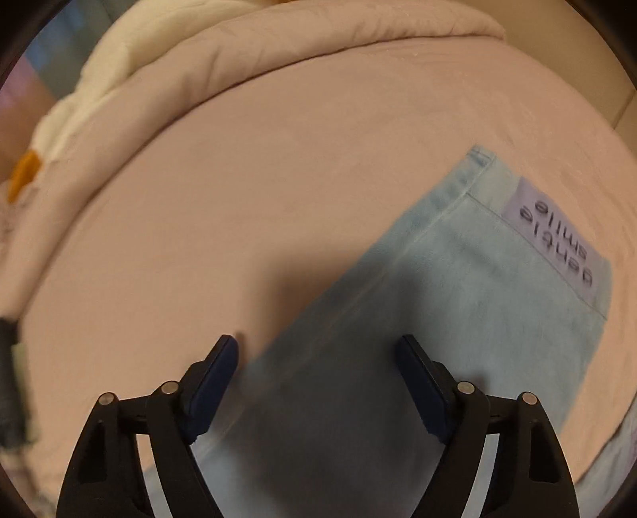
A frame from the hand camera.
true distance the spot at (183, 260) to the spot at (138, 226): 63 millimeters
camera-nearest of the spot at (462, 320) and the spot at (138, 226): The spot at (462, 320)
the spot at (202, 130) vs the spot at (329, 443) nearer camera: The spot at (329, 443)
